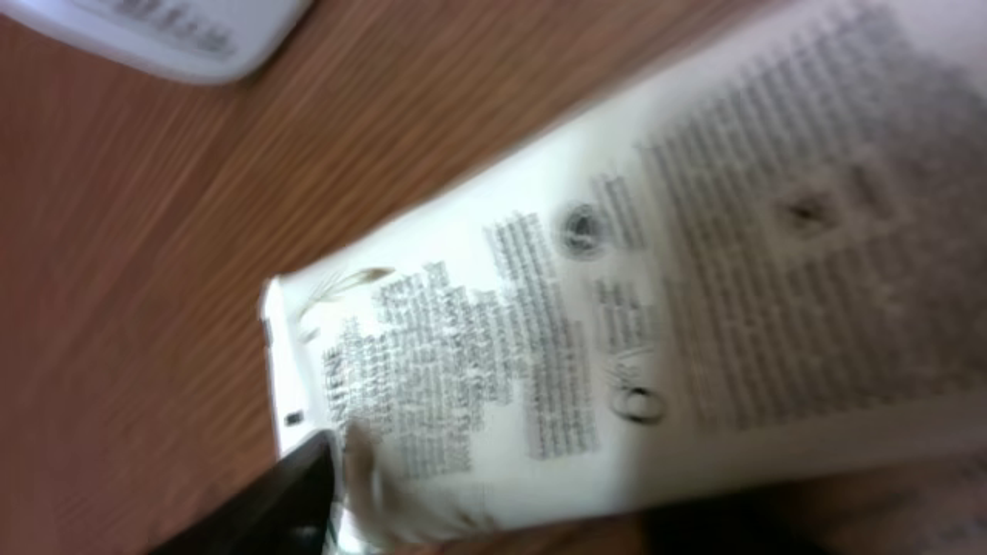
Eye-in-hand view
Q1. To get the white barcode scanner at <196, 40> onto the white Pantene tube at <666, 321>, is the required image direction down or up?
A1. Down

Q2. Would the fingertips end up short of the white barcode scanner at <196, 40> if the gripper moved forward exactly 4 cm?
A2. Yes

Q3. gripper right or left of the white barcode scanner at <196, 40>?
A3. Right

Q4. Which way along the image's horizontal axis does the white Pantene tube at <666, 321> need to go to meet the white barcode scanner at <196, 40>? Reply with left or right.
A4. Left

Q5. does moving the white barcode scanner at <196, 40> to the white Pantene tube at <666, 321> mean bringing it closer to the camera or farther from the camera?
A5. Closer

